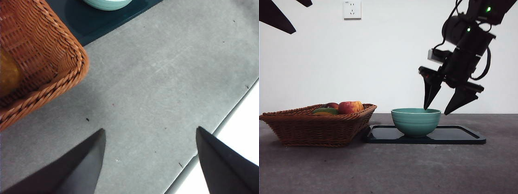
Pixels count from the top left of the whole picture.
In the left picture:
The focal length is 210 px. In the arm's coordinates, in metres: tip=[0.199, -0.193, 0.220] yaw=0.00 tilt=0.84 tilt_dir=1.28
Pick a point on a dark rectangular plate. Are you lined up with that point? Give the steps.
Dark rectangular plate: pixel (93, 18)
Where the gripper would land if it went straight down: (110, 162)
Gap right in the image ≈ -0.049 m
Gap up in the image ≈ 0.230 m
Image right, in the arm's axes = (cos(yaw), sin(yaw)) = (cos(0.00), sin(0.00)) = (1.000, 0.000)
Image up, in the arm's axes = (-sin(yaw), cos(yaw)) = (0.000, 1.000)
Move = gap right × image right + gap up × image up = -0.049 × (1.000, 0.000) + 0.230 × (0.000, 1.000) = (-0.049, 0.230) m
Target = tip + move = (0.199, -0.193) + (-0.049, 0.230) = (0.150, 0.037) m
Length of the move = √((-0.049)² + 0.230²) = 0.235 m
Lined up (within 0.02 m)? 0.235 ≥ 0.02, so no
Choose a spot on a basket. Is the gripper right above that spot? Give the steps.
Basket: pixel (37, 64)
Where the gripper would land if it went straight down: (110, 162)
Gap right in the image ≈ -0.113 m
Gap up in the image ≈ 0.125 m
Image right, in the arm's axes = (cos(yaw), sin(yaw)) = (cos(0.00), sin(0.00)) = (1.000, 0.000)
Image up, in the arm's axes = (-sin(yaw), cos(yaw)) = (0.000, 1.000)
Move = gap right × image right + gap up × image up = -0.113 × (1.000, 0.000) + 0.125 × (0.000, 1.000) = (-0.113, 0.125) m
Target = tip + move = (0.199, -0.193) + (-0.113, 0.125) = (0.086, -0.068) m
Length of the move = √((-0.113)² + 0.125²) = 0.169 m
Lined up (within 0.02 m)? 0.169 ≥ 0.02, so no
